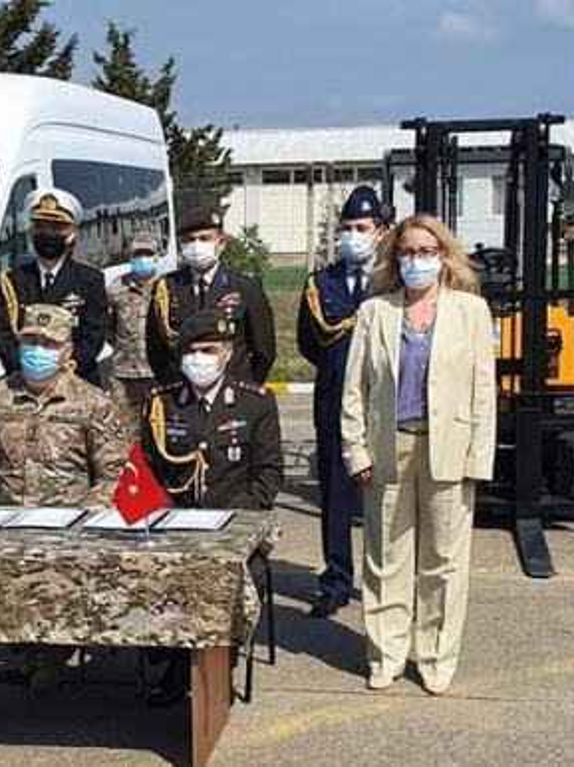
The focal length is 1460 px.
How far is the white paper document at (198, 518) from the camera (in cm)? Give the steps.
Edges: (158, 520), (230, 521)
Actual size: about 24.6 cm
Apparent size = sqrt((230 - 158)^2 + (521 - 520)^2) = 72 px
Depth = focal length * actual size / apparent size = 1460 * 24.6 / 72 = 498.8 cm
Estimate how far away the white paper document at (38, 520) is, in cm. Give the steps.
Edges: (2, 525), (85, 510)
Actual size: about 29.5 cm
Apparent size = sqrt((85 - 2)^2 + (525 - 510)^2) = 84 px
Depth = focal length * actual size / apparent size = 1460 * 29.5 / 84 = 512.7 cm
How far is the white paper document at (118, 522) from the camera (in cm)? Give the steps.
Edges: (84, 520), (160, 520)
Actual size: about 26.3 cm
Apparent size = 160 - 84 = 76 px
Depth = focal length * actual size / apparent size = 1460 * 26.3 / 76 = 505.2 cm
